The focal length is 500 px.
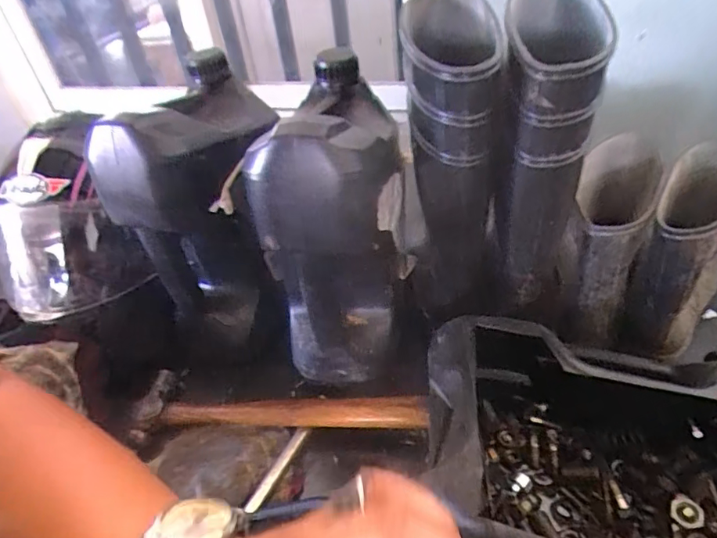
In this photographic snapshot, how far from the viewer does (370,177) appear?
1.345 feet

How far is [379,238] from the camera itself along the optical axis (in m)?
0.447

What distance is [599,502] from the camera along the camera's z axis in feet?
1.436

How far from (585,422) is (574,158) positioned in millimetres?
267

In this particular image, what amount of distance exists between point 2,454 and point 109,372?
35.0cm

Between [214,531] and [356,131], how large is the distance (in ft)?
0.986

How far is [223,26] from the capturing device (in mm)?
1103

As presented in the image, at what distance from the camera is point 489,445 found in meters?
0.505

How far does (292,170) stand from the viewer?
0.387 m

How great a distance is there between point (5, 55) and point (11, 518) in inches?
46.27

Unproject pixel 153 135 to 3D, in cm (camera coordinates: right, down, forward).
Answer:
(-17.5, -11.4, 42.6)

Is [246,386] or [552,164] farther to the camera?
[246,386]

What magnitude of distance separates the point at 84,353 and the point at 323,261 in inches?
14.45

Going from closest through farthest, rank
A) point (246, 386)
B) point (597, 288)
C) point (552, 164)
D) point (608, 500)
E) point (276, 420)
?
1. point (552, 164)
2. point (608, 500)
3. point (597, 288)
4. point (276, 420)
5. point (246, 386)

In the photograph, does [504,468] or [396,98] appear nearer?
[504,468]

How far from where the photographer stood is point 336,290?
496 mm

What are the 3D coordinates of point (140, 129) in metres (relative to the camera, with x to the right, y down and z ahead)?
(-0.186, -0.119, 0.424)

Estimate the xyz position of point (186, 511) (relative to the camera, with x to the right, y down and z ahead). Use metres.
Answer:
(-0.086, 0.122, 0.250)

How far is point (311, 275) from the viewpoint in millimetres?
475

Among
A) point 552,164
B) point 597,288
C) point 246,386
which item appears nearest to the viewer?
point 552,164

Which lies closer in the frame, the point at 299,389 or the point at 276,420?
the point at 276,420

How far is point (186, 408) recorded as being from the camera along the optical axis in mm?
562

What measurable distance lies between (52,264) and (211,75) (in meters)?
0.356
